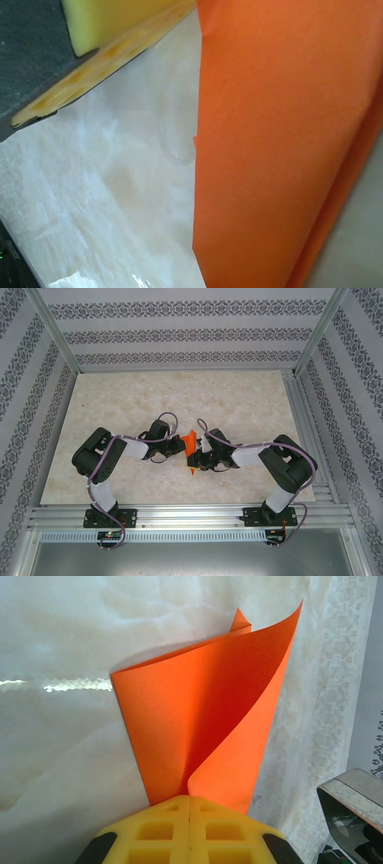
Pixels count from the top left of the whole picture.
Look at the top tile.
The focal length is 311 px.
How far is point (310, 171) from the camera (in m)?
0.063
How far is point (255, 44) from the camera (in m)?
0.066
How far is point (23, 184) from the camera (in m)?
0.267
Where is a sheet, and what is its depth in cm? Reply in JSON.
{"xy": [276, 138], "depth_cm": 6.7}
